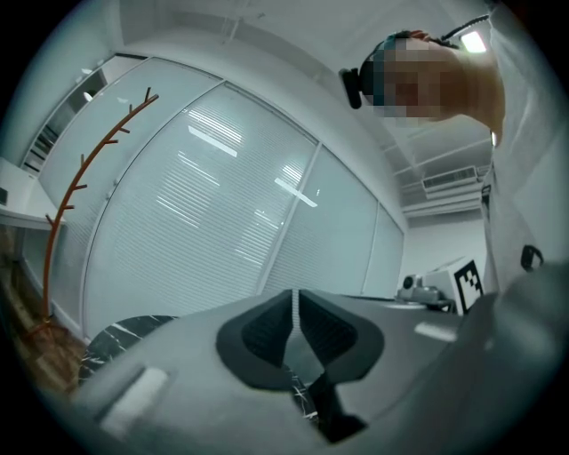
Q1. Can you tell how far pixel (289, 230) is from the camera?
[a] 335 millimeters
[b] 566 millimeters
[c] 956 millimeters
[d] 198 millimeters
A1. c

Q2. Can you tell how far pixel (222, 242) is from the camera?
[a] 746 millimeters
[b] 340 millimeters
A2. a

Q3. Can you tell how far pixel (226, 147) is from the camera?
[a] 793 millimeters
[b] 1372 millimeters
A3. a

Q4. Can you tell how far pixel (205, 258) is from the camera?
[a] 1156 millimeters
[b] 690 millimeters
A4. b

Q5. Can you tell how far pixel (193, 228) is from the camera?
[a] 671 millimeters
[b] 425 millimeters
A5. a

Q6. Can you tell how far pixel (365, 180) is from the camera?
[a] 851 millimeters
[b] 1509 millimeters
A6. b

